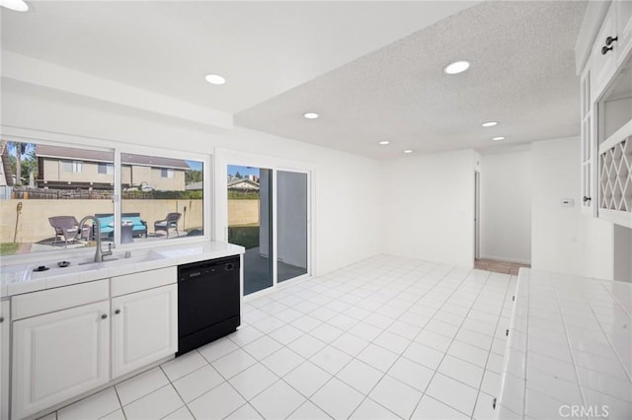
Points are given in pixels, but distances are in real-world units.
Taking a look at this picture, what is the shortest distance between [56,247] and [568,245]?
6.64 meters

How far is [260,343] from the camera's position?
2500 mm

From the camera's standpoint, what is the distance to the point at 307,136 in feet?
12.8

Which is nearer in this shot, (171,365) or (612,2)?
(612,2)

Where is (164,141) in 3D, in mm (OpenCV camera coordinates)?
(-1677, -759, 2752)

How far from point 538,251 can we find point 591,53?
13.2 feet

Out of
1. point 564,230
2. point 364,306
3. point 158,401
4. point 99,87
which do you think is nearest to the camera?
point 158,401

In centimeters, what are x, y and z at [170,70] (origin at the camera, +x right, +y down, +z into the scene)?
(-116, -111, 198)

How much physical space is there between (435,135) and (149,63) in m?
3.72

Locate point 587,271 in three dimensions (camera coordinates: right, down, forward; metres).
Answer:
(4.06, 0.92, 3.72)

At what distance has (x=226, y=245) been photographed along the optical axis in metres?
2.87

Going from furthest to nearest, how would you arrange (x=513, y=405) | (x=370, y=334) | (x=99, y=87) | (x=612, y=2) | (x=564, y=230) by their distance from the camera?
(x=564, y=230) > (x=370, y=334) > (x=99, y=87) > (x=612, y=2) > (x=513, y=405)

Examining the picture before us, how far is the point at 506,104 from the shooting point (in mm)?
2627

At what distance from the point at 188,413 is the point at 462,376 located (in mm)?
2081

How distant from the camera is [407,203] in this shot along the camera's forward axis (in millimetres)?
5875

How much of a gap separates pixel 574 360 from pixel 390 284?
3249 mm

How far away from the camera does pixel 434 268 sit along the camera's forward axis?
5027 millimetres

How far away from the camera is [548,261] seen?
420 cm

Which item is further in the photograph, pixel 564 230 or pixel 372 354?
pixel 564 230

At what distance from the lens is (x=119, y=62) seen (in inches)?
73.3

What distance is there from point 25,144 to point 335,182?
13.2ft

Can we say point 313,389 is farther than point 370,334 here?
No

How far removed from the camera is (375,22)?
1393 millimetres
